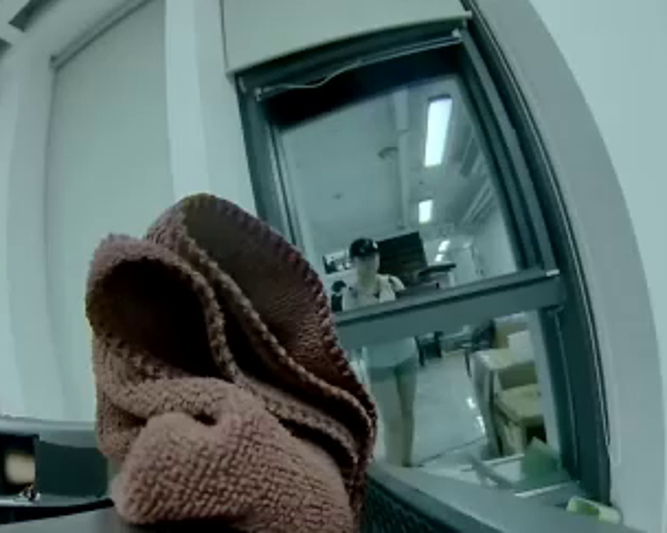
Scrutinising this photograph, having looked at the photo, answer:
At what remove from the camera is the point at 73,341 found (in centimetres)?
97.2

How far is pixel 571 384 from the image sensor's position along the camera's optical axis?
29.43 inches

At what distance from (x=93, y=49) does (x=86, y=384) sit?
139.5 cm

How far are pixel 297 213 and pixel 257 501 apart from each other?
1107 mm

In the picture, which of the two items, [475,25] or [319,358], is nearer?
[319,358]

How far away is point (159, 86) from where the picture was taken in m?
1.01

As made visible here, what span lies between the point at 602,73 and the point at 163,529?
0.86 metres

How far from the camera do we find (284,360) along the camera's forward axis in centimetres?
8.7

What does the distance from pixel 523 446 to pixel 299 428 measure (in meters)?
1.49

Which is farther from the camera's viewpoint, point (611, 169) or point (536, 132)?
point (536, 132)

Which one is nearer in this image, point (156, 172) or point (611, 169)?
point (611, 169)

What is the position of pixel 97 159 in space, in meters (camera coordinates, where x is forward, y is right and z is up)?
(1.040, -0.839, 0.402)

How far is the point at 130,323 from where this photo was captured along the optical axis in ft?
0.24

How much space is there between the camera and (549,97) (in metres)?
0.63

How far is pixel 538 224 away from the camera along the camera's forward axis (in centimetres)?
76.0

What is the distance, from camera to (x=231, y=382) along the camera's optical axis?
0.260 ft

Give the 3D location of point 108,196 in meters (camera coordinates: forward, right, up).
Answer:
(1.001, -0.753, 0.250)

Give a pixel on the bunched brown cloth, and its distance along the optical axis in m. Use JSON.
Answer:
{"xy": [222, 389], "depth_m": 0.074}
